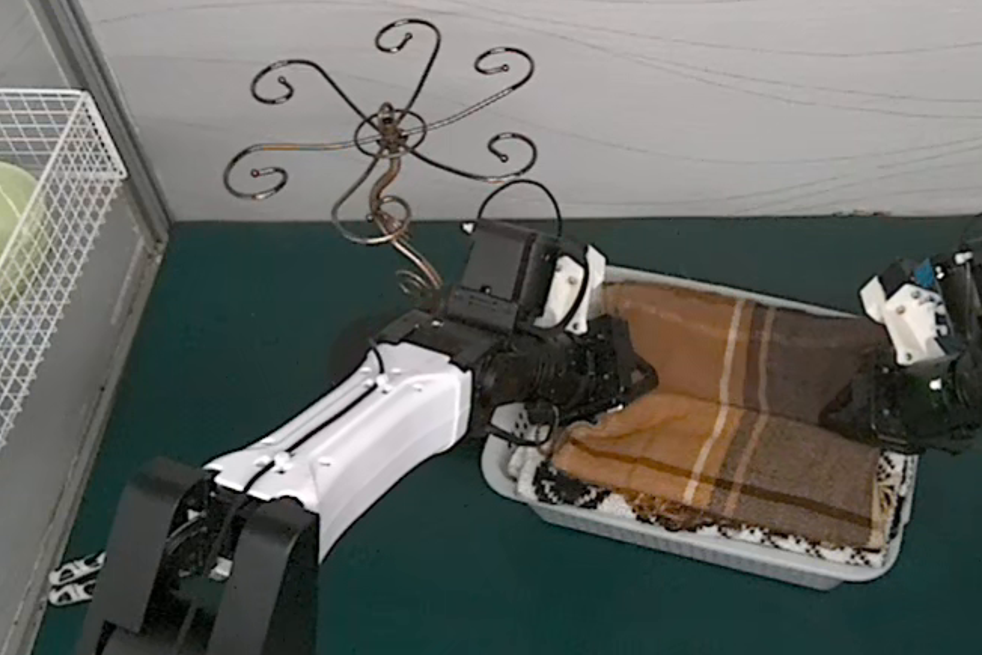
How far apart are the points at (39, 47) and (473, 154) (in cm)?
49.6
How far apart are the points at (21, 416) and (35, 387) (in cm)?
2.5
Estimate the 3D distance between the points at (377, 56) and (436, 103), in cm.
6.9
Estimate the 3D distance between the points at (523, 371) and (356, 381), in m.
0.13
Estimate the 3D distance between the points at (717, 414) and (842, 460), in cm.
10.4
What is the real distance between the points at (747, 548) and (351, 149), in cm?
43.4
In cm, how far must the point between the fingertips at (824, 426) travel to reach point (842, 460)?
6.0
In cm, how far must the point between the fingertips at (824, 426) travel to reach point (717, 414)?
9.3
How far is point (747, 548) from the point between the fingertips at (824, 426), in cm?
12.1
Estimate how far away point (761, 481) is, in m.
0.83
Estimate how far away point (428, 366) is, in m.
0.66
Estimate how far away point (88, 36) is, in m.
1.06
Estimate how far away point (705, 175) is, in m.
1.20
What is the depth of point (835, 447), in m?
0.86
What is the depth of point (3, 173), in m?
0.73
